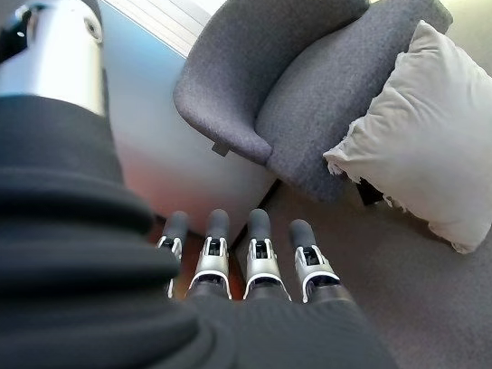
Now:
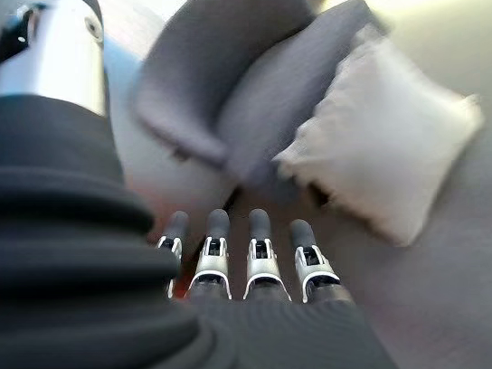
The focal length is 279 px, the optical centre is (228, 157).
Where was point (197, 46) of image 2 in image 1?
[241, 41]
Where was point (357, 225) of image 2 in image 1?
[410, 228]
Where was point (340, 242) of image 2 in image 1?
[390, 245]
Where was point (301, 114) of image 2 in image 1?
[352, 111]
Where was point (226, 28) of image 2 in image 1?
[271, 22]
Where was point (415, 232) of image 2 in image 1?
[480, 240]
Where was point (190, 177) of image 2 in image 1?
[230, 171]
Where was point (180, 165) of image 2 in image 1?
[221, 159]
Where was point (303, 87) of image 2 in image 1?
[355, 82]
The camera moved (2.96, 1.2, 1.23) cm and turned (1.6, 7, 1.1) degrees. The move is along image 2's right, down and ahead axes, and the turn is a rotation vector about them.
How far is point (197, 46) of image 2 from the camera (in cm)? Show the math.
Same point in image 1: (241, 41)
Lens distortion: small
Without the rotation = (241, 41) rotated by (-1.6, -7, -1.1) degrees = (205, 50)
Parallax in x = 205 − 197 = 8 px, too small to triangulate
Depth by eye ≈ 120.4 cm
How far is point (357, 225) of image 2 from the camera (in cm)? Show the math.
Same point in image 1: (410, 228)
Lens distortion: too large to triangulate
Depth by eye ≈ 84.8 cm
